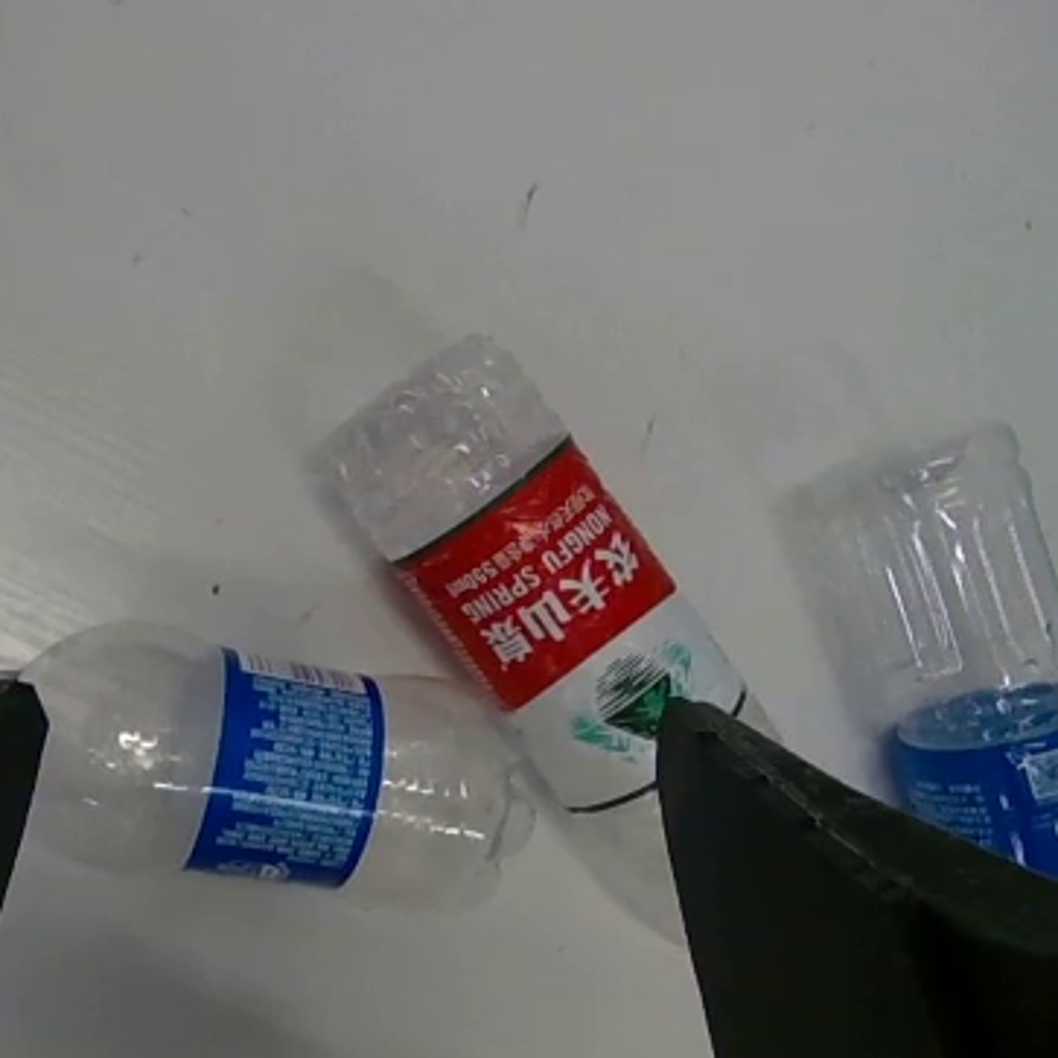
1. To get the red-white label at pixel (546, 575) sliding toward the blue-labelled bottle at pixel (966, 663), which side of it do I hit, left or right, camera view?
left
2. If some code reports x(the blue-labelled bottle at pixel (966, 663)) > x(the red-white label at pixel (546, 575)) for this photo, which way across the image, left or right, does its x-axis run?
right
